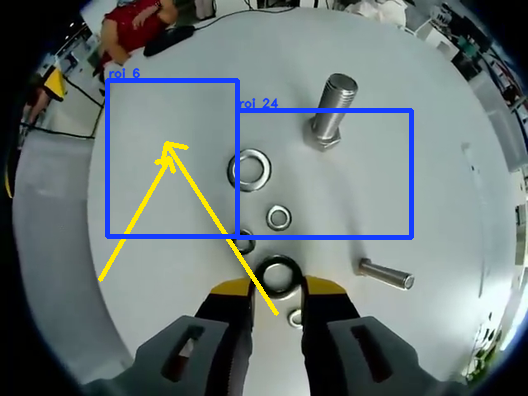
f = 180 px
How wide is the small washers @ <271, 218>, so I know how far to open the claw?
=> 2.0 centimetres.
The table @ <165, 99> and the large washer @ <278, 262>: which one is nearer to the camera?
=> The large washer.
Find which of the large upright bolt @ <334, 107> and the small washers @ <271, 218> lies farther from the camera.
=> The small washers.
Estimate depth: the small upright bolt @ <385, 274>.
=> 8.6 centimetres.
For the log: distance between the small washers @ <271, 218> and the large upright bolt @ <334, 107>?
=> 9.2 centimetres.
